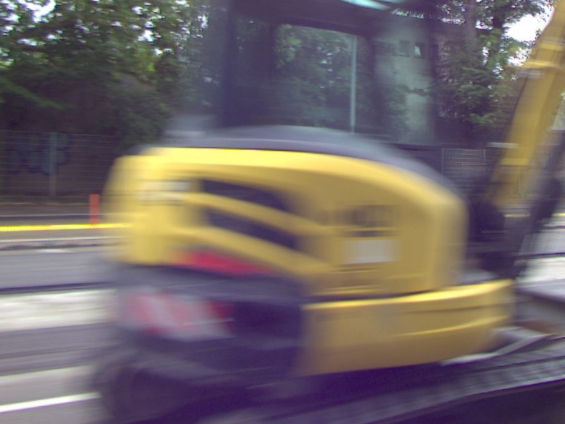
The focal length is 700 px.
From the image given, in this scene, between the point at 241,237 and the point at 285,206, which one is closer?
the point at 241,237

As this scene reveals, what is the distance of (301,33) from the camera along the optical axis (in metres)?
3.32

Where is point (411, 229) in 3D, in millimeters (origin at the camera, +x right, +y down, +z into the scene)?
(566, 74, 3041)

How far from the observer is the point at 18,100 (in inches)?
979

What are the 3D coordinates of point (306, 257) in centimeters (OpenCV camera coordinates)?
(11, 18, 296)

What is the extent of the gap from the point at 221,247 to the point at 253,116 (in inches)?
24.1

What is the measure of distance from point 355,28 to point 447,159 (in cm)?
97

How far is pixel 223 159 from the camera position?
2.92m

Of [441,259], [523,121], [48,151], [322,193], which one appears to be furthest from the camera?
[48,151]

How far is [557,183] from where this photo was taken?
4124 mm

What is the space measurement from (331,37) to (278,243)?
106 centimetres

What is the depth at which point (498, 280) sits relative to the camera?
13.0ft

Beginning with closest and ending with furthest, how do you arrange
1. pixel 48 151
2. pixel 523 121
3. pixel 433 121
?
pixel 433 121, pixel 523 121, pixel 48 151

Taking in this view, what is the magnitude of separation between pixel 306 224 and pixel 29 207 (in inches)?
800

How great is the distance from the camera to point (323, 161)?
2.89m

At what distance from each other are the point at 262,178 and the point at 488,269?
1680mm

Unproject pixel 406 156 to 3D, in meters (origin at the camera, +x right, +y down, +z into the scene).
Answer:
(0.63, -0.27, 3.49)

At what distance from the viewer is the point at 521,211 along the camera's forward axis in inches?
167

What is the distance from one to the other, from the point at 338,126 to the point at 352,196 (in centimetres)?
52

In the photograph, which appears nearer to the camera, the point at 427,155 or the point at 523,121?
the point at 427,155

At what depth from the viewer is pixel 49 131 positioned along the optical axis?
27.4 meters

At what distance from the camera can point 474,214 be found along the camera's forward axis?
12.7 ft

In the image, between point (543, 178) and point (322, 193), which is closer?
point (322, 193)
